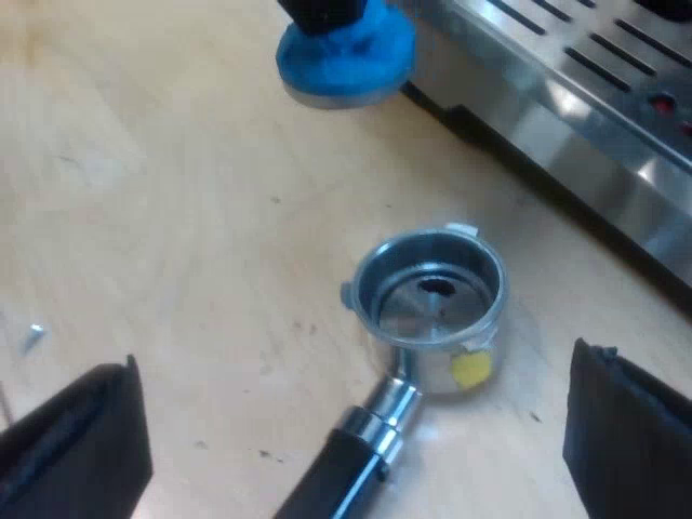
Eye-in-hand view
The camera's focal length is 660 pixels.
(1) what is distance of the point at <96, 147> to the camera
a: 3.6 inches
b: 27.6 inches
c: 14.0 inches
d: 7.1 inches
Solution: c
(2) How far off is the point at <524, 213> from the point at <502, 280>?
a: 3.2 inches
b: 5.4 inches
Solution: a
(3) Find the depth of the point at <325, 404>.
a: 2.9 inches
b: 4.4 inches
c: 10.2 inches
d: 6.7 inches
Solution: c
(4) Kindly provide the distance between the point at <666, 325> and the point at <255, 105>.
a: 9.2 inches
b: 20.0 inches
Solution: a
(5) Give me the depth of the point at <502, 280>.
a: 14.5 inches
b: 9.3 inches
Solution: b
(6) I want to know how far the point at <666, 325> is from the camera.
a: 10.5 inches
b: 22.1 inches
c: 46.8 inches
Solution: a
